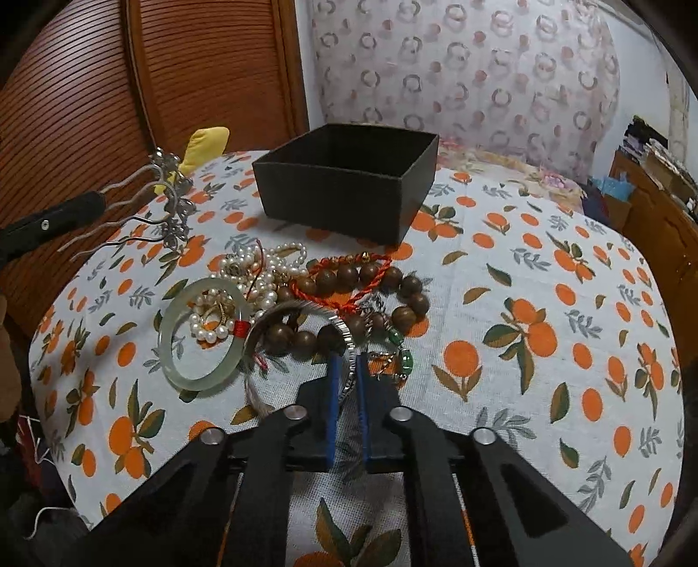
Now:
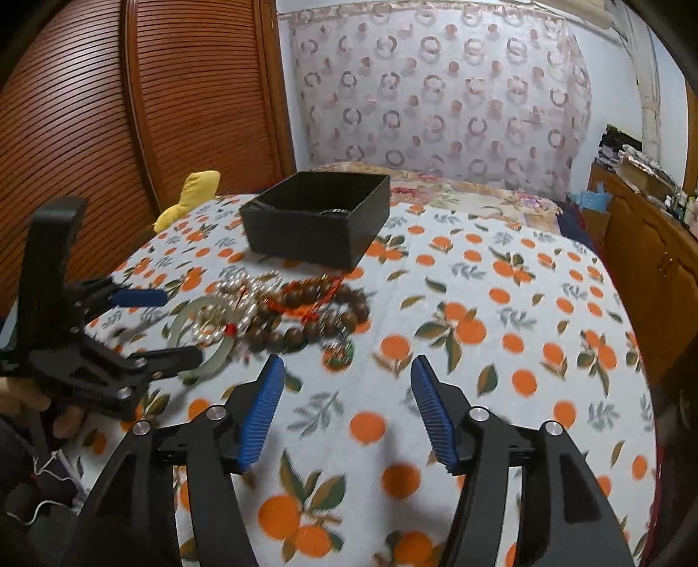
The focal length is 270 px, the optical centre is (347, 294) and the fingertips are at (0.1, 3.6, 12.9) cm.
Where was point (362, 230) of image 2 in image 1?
[411, 196]
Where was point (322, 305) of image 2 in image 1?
[365, 293]
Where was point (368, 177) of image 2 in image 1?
[414, 134]
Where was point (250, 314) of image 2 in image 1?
[268, 303]
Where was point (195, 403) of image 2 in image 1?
[198, 425]
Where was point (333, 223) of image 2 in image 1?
[382, 183]
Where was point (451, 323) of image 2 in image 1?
[522, 327]
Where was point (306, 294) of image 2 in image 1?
[342, 277]
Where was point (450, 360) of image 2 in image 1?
[523, 376]
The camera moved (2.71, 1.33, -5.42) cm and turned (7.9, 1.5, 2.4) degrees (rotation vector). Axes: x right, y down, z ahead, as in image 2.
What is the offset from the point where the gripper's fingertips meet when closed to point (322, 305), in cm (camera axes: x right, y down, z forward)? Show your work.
In image 1: (365, 293)
Lens distortion: small
Corrected for the turn = (365, 293) rotated by (-7.9, -1.5, -2.4) degrees = (359, 330)
Parallax in x = 359 - 322 = 37 px
Pixels from centre = 359 - 347 = 12 px
Depth = (focal length * move right - pixels from centre * move ahead) / parallax = (270 * 2.71 - 12 * (-5.42)) / 37 = (731.7 - (-65.04)) / 37 = 796.74 / 37 = 21.5 cm
Right of the camera = (x - centre x) * depth / focal length = (322 - 347) * 21.5 / 270 = -2.0 cm
Down from the camera = (y - centre y) * depth / focal length = (305 - 294) * 21.5 / 270 = 0.9 cm
From the fingertips = (right, down, depth) - fingertips = (-2.0, 0.9, 21.5) - (0.1, 3.6, 12.9) = (-2.1, -2.7, 8.6) cm
Would closing now pinch that exact spot? no
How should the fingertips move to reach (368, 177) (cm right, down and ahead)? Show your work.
In image 1: (414, 134)
Lens distortion: too large to triangulate
Depth ~ 30.6 cm
Right of the camera ~ 2.6 cm
Down from the camera ~ -14.2 cm
From the fingertips = (right, down, depth) - fingertips = (2.6, -14.2, 30.6) - (0.1, 3.6, 12.9) = (2.5, -17.8, 17.7) cm
Would closing now pinch that exact spot? no
